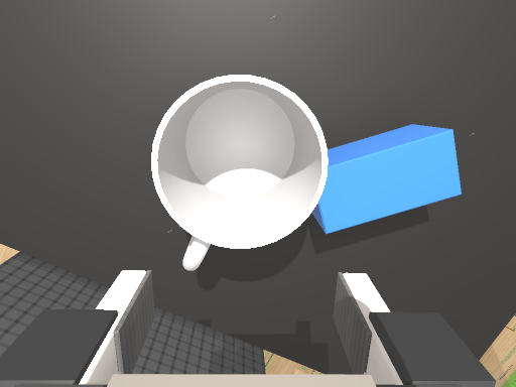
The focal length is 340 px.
left or right from the jaws to the block: Right
the mug lateral position vs fingertips: Left by 0.3 inches
wrist-cam end effector alignment to the point at (32,139): Left by 6.2 inches and up by 1.2 inches
nearest fingertip candidate the point at (339,45) vs the point at (10,7): The point at (339,45)
end effector approach distance the mug: 6.1 inches
